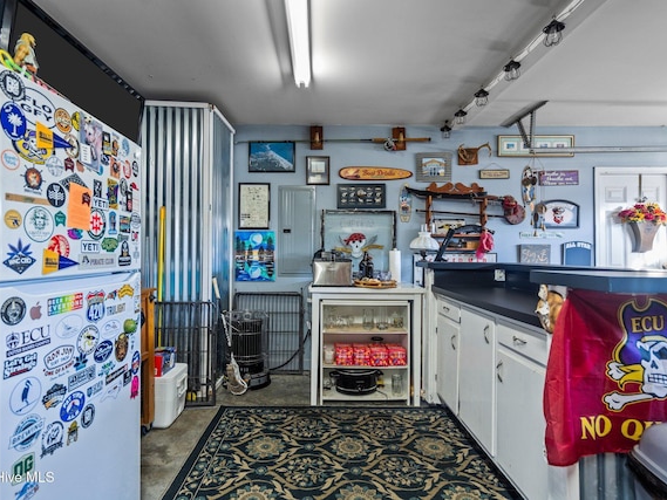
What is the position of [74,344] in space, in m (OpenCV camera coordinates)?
(-0.81, 0.30, 1.01)

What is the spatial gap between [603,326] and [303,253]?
2.62 m

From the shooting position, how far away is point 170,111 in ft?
9.18

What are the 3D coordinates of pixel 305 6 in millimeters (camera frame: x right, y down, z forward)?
(-137, -1161, 1585)

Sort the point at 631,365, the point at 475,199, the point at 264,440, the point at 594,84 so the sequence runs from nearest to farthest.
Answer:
the point at 631,365
the point at 264,440
the point at 594,84
the point at 475,199

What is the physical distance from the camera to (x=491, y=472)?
6.15ft

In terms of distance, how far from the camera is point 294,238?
3.43 meters

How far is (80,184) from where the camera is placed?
105 cm

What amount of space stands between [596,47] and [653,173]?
7.31 ft

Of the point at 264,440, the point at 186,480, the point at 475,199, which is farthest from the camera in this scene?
the point at 475,199

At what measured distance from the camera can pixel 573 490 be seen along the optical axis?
1.14 m

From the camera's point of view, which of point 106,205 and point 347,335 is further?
point 347,335

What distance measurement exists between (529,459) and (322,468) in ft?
3.42

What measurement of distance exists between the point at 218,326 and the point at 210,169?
1.42m

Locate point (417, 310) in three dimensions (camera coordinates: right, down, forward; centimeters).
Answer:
(67, 49, 268)

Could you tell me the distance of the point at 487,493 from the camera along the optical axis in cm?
172

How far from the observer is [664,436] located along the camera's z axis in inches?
37.4

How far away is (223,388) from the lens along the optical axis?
2984 millimetres

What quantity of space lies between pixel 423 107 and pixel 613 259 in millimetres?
2507

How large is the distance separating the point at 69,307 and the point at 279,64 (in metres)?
2.01

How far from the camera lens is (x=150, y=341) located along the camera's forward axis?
2.18 metres

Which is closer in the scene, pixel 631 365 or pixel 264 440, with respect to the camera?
pixel 631 365

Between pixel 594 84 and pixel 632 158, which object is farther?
pixel 632 158
